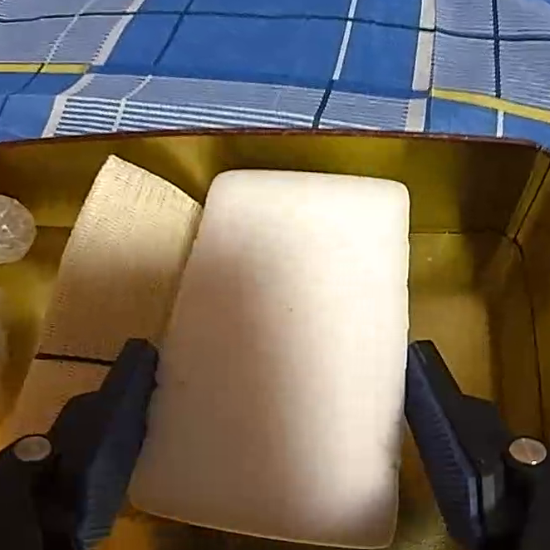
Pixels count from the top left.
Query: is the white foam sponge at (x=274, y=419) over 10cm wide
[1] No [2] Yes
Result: 1
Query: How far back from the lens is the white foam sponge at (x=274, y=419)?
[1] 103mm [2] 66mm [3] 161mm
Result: 1
